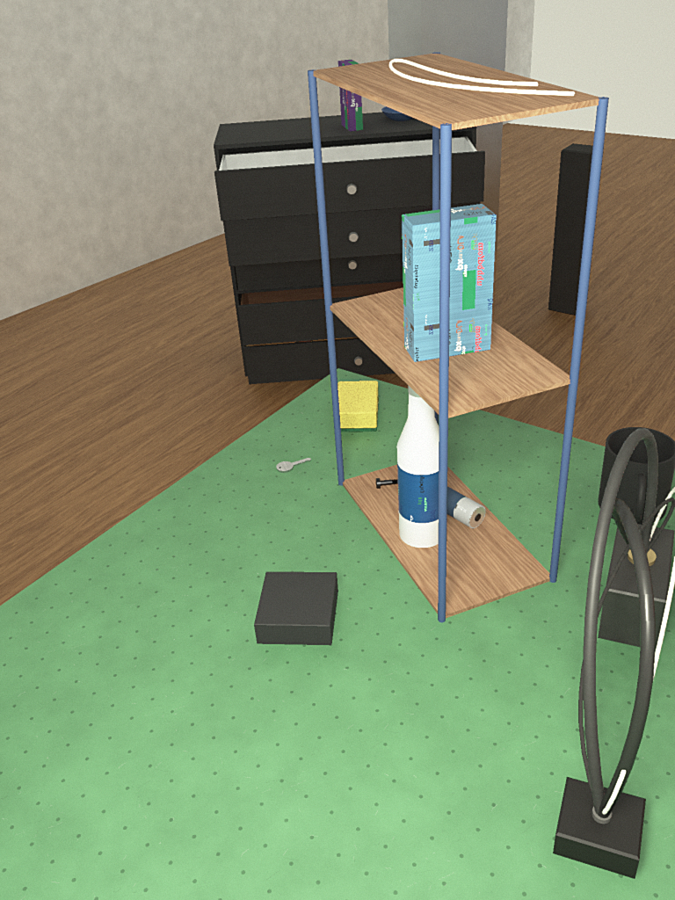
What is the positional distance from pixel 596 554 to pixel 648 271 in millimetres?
3063

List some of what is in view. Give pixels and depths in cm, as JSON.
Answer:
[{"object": "box", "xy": [297, 608], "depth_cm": 97.9}, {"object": "key", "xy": [289, 466], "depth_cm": 127.1}]

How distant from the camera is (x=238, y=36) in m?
3.835

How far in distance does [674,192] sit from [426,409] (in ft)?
12.564

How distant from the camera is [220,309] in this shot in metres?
3.401

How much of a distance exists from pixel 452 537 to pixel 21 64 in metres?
2.893

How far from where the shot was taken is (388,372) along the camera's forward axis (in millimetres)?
2843

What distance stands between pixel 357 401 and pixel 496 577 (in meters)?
0.423

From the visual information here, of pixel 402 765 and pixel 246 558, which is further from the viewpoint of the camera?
pixel 246 558

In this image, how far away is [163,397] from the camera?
2.833m

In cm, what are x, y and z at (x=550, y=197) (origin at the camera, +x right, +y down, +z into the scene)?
(107.7, -127.7, 430.9)

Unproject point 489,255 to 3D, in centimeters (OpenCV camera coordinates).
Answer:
(15.7, -20.2, 88.5)

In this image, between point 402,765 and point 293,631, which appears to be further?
point 293,631

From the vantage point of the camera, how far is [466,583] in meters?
1.036

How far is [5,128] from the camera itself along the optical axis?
320.3cm

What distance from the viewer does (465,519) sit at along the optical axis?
1.109m

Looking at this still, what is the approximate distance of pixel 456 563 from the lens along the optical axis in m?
1.066
